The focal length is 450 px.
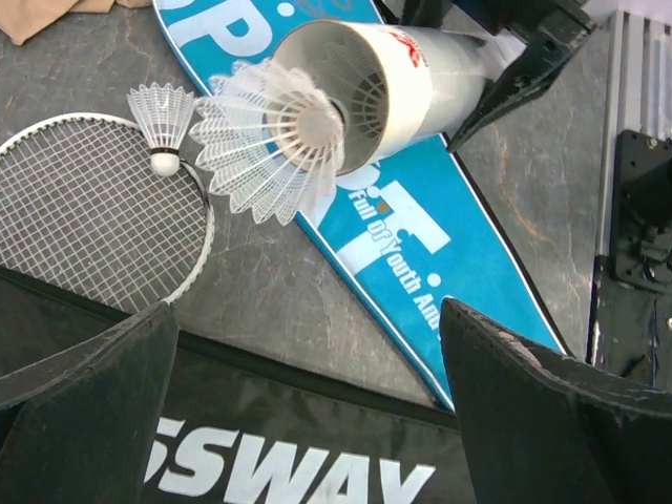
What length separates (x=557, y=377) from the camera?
85 millimetres

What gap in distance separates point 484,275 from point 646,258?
20.2cm

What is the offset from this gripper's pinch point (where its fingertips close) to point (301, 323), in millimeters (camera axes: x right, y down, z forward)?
(-22, 48, 273)

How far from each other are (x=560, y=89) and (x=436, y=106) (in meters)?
0.429

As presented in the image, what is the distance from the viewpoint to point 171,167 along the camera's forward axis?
0.424m

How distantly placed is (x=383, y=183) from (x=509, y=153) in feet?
0.563

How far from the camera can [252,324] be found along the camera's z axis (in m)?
0.414

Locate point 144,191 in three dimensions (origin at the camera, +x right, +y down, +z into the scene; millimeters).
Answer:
(-188, -59, 435)

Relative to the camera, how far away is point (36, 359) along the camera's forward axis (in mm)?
337

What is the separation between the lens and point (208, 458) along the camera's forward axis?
1.072 ft

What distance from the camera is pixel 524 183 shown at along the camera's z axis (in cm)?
51.9

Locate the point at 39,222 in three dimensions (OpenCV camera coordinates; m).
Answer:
(-0.278, -0.028, 0.408)

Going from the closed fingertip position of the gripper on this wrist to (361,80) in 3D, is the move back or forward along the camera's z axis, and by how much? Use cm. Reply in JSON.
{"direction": "forward", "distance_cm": 5.7}

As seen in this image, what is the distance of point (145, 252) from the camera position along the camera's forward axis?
0.413 m

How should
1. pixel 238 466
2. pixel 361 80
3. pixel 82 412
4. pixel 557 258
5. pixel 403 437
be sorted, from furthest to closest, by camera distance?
1. pixel 557 258
2. pixel 403 437
3. pixel 238 466
4. pixel 361 80
5. pixel 82 412

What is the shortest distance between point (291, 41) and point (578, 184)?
17.58 inches

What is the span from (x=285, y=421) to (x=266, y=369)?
0.044 m

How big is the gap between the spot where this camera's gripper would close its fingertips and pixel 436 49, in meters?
0.169

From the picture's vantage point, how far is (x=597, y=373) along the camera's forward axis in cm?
9.0

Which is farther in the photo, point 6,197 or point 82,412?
point 6,197

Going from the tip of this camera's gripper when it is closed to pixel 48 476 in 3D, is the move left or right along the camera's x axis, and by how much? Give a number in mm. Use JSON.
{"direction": "left", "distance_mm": 39}

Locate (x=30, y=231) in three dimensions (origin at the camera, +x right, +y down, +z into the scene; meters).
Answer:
(-0.283, -0.019, 0.404)

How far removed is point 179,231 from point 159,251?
0.026m

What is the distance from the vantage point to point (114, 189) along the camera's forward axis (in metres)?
0.432

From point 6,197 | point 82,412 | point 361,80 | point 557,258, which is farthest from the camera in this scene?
point 557,258

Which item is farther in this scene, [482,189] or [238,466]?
[482,189]
